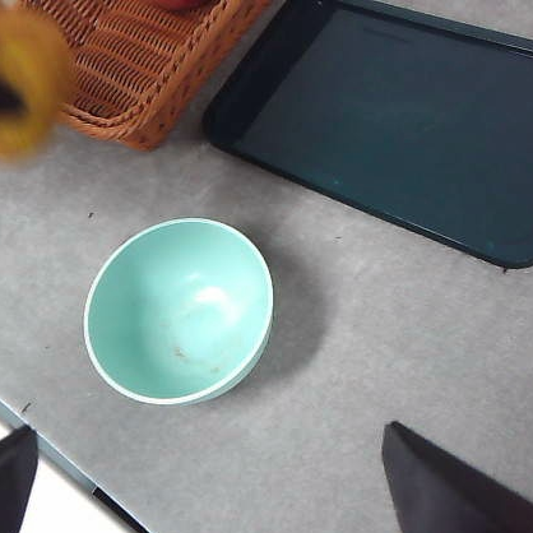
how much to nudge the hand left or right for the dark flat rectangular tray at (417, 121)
0.144 meters right.
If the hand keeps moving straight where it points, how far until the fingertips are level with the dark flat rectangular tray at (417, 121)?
Approx. 0.318 meters.
